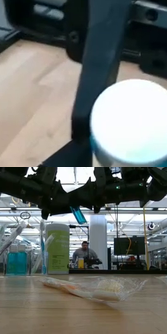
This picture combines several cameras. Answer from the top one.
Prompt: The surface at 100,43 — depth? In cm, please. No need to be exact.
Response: 9 cm, roughly.

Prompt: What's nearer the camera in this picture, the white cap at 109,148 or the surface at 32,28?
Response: The nearer one is the white cap at 109,148.

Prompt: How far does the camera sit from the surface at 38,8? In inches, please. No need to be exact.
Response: 6 in.

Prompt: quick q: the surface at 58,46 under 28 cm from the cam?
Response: Nope

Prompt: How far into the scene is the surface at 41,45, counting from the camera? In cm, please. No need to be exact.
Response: Somewhere near 62 cm.

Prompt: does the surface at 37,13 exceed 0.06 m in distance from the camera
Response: Yep

